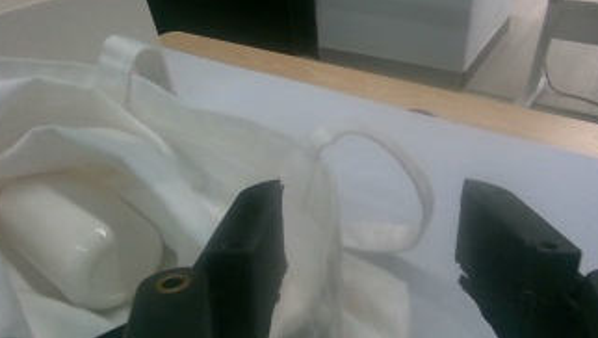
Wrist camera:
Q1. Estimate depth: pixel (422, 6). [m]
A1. 1.67 m

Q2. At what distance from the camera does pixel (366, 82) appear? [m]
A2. 0.55 m

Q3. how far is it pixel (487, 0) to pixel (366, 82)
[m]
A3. 1.51 m

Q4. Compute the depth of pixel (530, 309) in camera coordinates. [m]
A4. 0.07 m

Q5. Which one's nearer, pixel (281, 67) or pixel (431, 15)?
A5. pixel (281, 67)

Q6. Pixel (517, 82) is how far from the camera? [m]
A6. 1.73 m

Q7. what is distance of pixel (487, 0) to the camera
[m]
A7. 1.72 m

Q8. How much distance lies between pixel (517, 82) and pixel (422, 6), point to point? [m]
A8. 0.54 m

